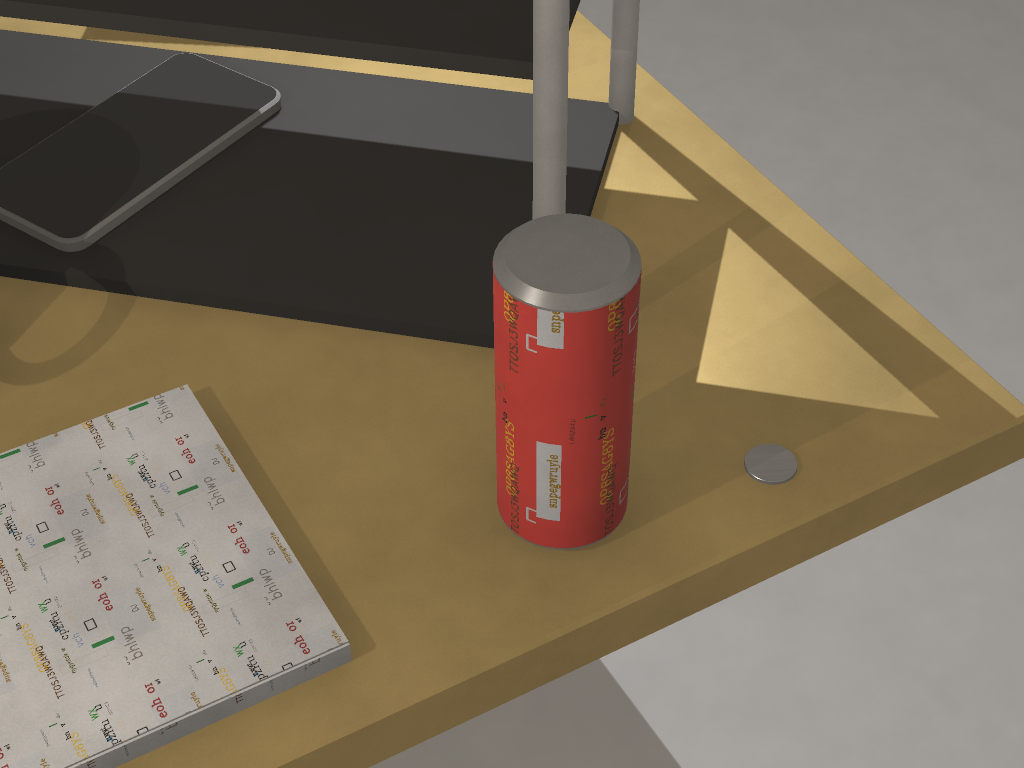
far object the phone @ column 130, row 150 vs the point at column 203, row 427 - the phone @ column 130, row 150
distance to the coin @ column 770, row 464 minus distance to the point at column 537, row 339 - 4.3 in
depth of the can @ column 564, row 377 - 23.7 in
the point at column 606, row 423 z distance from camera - 24.5 in
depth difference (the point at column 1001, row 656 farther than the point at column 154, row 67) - 22.9 in
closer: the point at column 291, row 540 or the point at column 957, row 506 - the point at column 291, row 540
